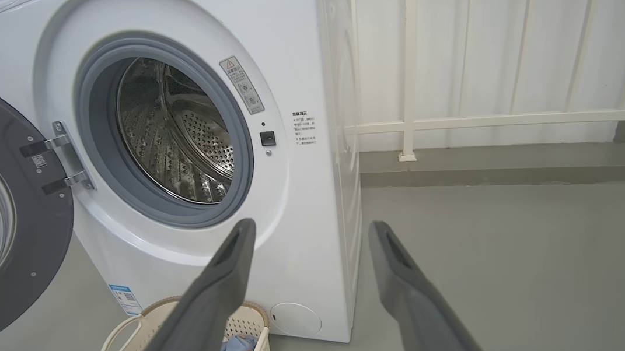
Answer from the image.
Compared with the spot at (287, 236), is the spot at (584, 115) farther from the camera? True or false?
True.
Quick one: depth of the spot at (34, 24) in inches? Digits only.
15.7
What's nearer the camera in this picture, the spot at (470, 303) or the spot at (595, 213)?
spot at (470, 303)
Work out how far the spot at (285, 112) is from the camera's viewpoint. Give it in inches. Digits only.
15.0
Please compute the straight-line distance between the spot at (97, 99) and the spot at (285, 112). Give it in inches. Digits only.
13.8
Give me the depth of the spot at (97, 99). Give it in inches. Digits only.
18.8
